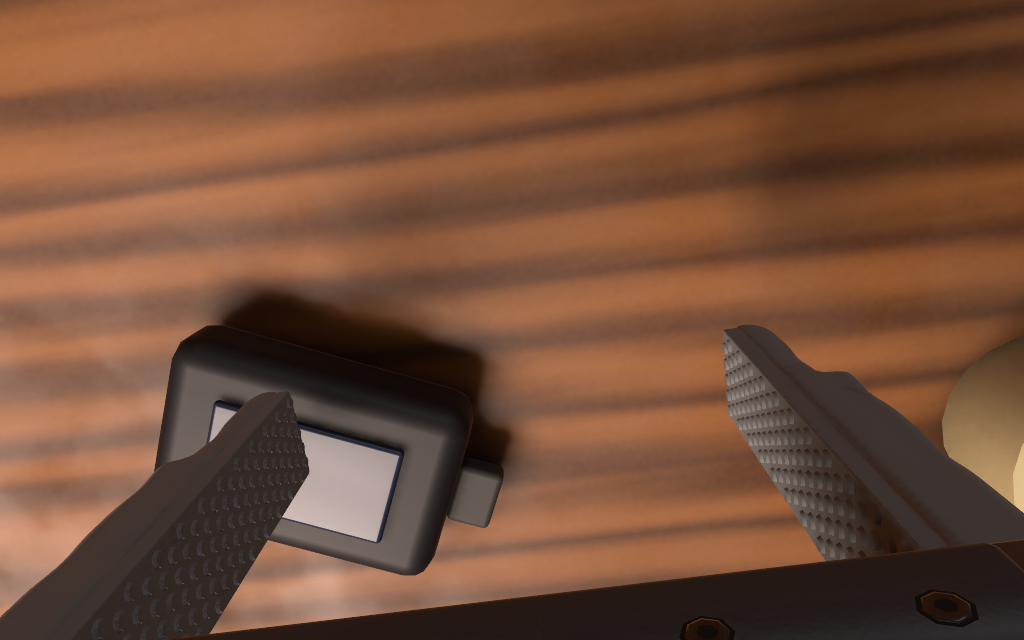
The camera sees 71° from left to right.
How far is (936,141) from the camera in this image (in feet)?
0.670

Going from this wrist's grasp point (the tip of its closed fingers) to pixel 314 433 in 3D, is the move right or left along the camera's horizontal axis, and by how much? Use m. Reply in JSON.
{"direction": "left", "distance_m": 0.055}

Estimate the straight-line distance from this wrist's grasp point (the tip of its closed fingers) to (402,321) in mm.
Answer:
56

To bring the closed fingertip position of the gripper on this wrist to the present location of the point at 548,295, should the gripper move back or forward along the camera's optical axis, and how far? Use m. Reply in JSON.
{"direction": "forward", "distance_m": 0.035}

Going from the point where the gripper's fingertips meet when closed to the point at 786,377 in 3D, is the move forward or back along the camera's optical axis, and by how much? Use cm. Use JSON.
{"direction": "back", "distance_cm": 4.3}

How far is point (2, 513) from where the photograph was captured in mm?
247

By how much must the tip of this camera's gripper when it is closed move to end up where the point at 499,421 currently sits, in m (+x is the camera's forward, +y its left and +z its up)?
(0.048, 0.003, -0.012)

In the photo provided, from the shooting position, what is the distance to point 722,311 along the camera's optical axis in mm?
220

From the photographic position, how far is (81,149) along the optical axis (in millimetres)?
212

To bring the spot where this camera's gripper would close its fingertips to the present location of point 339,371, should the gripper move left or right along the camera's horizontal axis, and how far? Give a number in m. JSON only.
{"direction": "left", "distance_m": 0.050}

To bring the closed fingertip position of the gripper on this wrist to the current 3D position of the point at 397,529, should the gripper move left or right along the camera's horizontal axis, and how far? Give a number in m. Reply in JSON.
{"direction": "left", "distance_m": 0.034}

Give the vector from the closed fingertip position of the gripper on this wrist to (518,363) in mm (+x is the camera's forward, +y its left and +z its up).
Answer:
(42, -3, 8)

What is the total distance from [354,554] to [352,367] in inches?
2.26

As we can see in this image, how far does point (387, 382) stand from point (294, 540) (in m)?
0.057

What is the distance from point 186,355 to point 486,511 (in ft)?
0.329

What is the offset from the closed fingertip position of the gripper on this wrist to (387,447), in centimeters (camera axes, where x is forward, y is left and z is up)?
(2.0, 3.5, -1.5)

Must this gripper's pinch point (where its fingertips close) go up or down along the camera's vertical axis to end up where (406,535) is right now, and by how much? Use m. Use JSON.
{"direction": "down", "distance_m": 0.044}

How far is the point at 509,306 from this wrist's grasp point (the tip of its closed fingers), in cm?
4.5

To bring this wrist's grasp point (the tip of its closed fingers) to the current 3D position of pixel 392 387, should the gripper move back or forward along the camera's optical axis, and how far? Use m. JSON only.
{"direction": "forward", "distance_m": 0.026}

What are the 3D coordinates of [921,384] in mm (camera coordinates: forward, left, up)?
(225, -129, -20)
